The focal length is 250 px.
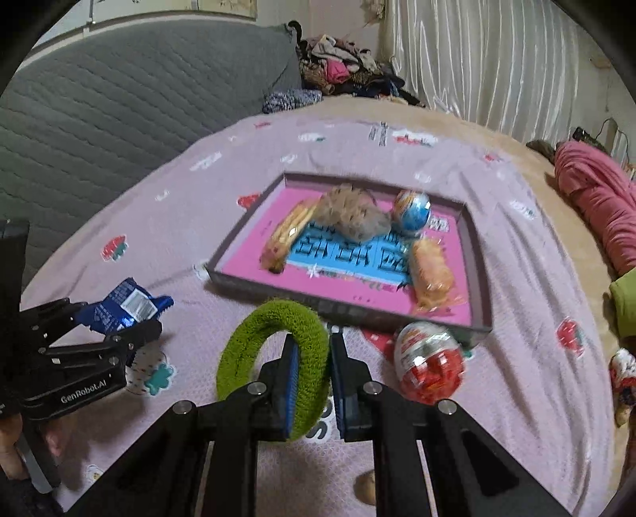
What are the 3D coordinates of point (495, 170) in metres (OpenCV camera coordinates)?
(0.482, -0.290, 0.475)

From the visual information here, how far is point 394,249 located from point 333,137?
422 mm

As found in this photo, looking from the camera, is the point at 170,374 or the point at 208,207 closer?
the point at 170,374

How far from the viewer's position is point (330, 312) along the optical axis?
23.1 cm

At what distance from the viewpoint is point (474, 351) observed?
0.203 meters

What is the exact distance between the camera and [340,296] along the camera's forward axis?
254 millimetres

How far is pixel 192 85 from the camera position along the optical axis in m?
0.589

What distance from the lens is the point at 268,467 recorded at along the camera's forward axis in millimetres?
141

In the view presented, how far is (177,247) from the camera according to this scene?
310 mm

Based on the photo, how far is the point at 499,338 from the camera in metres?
0.198

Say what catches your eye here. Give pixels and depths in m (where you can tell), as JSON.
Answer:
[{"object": "red-and-white plastic egg", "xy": [429, 362], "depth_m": 0.158}, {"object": "pink tray", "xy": [338, 308], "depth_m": 0.224}, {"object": "blue egg", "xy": [412, 211], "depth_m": 0.280}, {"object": "fuzzy green ring", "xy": [274, 318]}]

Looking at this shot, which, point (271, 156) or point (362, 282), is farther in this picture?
point (271, 156)

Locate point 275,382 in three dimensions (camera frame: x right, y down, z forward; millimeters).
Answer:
(-14, 37, 80)

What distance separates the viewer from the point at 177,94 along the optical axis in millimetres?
548

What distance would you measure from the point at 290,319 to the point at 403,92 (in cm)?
219.6

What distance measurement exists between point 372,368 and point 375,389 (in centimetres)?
13.8

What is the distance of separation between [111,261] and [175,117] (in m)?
0.602

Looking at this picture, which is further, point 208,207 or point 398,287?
point 208,207
